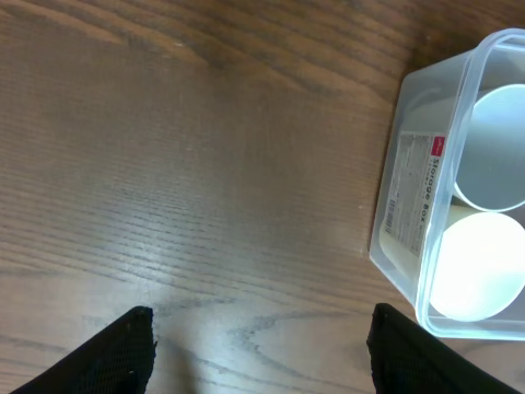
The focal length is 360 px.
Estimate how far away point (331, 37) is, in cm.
27.2
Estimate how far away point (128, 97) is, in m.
0.26
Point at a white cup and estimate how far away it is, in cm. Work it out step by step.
Pixel: (486, 253)
Opposite edges: (473, 321), (494, 212)
Size in pixels = sqrt((494 - 473)**2 + (321 - 212)**2) = 111 px
Physical size ~ 7.3 cm
Depth = focal length * physical size / size in pixels = 360 * 7.3 / 111 = 23.7 cm
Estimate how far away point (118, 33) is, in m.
0.25
